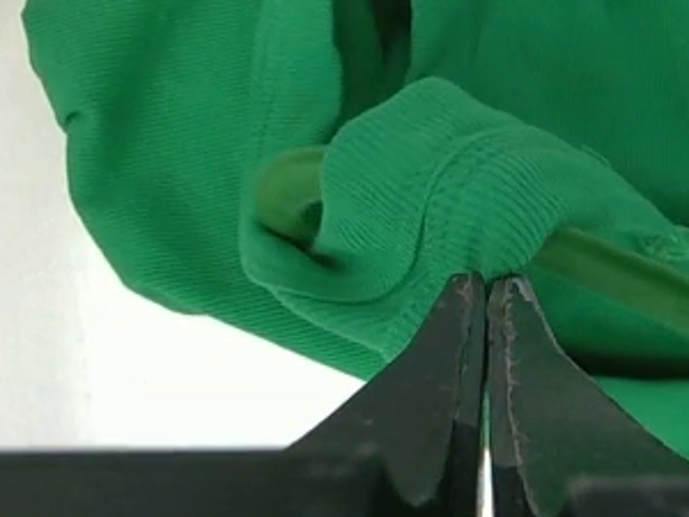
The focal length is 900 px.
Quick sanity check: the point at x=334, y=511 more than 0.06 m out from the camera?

No

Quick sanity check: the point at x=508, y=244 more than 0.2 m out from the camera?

No

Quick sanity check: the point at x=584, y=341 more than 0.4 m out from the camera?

No

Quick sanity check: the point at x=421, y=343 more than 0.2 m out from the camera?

No

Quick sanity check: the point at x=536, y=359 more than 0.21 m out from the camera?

No

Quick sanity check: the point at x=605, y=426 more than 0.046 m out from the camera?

Yes

